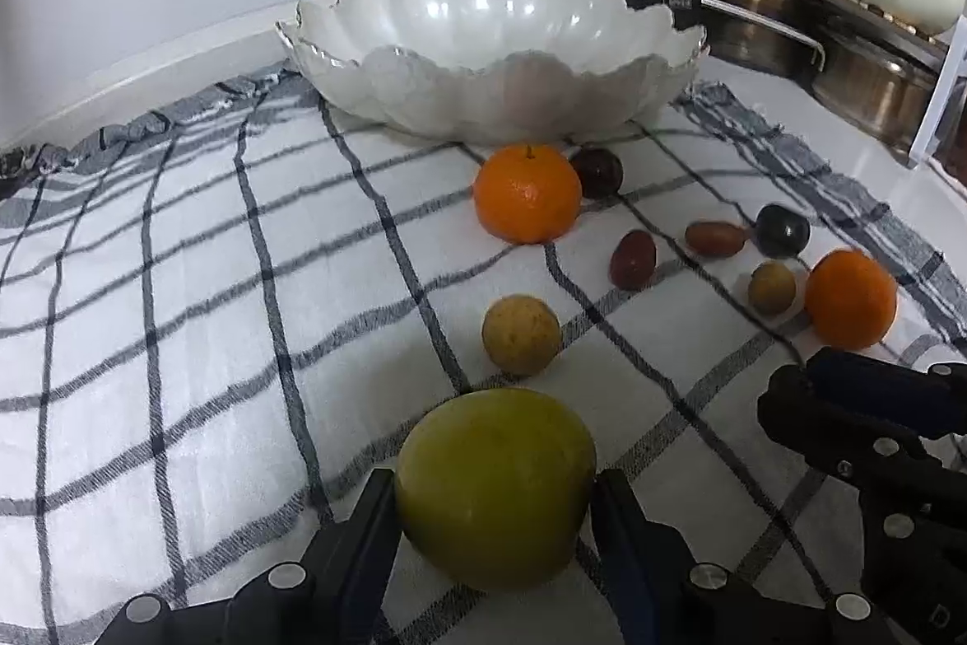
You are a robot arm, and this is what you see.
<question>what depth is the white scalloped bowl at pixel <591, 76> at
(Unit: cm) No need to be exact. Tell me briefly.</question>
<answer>Estimated at 21 cm.</answer>
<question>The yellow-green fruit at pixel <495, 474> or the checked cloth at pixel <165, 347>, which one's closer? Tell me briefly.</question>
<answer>The yellow-green fruit, I think.</answer>
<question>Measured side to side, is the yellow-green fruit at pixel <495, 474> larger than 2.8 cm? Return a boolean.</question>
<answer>true</answer>
